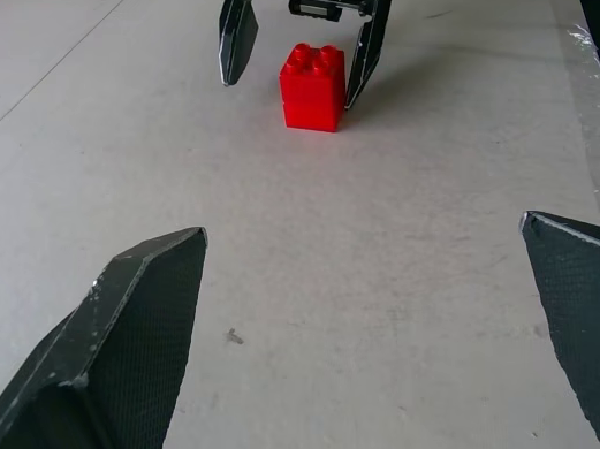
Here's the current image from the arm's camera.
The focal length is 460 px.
For the red cube, the width is 37 mm.
Seen from the camera, the red cube lies at a depth of 246 mm.
